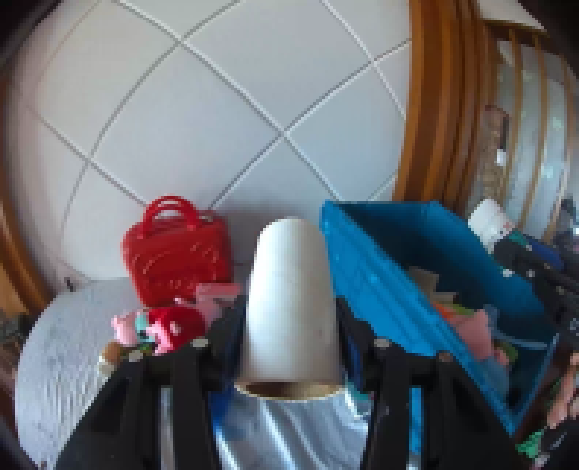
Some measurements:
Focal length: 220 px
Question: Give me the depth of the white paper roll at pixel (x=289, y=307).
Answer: I'd estimate 87 millimeters.

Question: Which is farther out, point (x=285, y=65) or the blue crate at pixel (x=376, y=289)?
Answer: My answer is point (x=285, y=65).

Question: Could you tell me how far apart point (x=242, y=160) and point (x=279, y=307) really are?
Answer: Best guess: 583 millimeters.

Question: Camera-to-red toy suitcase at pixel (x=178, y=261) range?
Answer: It's about 497 millimeters away.

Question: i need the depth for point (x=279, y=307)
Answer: 87 millimeters or so.

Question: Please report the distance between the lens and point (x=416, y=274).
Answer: 602 millimeters.

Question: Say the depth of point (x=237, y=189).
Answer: Around 635 millimeters.

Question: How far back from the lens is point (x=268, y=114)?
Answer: Roughly 542 millimeters.

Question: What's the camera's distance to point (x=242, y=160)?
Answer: Looks like 594 millimeters.

